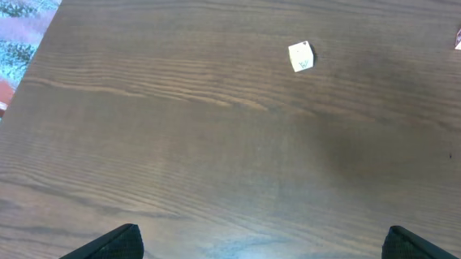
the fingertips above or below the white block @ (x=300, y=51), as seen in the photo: below
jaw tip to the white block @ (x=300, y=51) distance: 35.6 cm
